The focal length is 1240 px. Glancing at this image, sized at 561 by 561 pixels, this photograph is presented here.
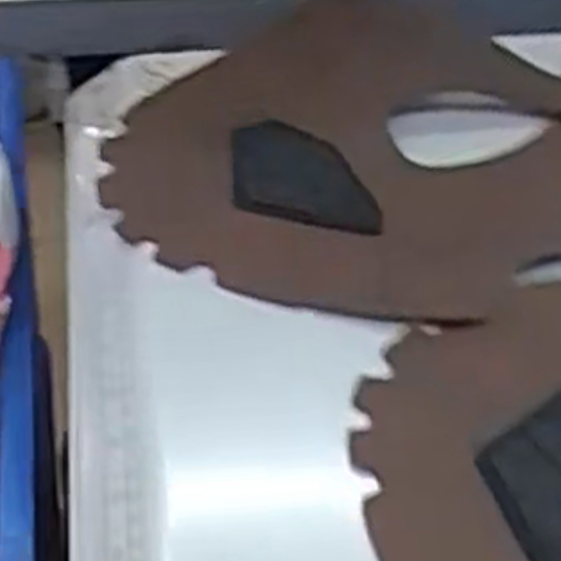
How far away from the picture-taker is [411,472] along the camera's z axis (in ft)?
1.485

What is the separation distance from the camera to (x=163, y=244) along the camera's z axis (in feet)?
1.735

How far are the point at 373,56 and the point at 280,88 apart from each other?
2.06 inches

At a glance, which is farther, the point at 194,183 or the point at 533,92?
the point at 533,92

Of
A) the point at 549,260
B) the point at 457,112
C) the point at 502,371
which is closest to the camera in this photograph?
the point at 502,371

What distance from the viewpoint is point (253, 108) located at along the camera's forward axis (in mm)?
589

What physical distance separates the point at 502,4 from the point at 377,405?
28.2 centimetres

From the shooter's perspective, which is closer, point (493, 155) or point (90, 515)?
point (90, 515)

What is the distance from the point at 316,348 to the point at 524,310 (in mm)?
84

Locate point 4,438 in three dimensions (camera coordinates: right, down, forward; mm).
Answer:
(-158, 91, 701)

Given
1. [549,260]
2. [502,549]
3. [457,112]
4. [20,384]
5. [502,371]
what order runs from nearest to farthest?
[502,549] < [502,371] < [549,260] < [457,112] < [20,384]

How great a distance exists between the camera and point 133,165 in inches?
22.11

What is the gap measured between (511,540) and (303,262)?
0.145 meters

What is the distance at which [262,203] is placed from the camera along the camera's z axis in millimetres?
546

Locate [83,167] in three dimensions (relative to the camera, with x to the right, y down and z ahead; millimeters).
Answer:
(-92, -53, 572)

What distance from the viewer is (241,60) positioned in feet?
2.026

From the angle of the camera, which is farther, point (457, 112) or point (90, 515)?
point (457, 112)

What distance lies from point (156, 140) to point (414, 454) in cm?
20.1

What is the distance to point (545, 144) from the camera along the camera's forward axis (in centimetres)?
58.7

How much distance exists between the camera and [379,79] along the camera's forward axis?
1.976 feet

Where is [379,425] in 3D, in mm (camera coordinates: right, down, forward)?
(36, 54, 467)

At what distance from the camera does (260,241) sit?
0.530 m

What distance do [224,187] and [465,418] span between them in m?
0.154
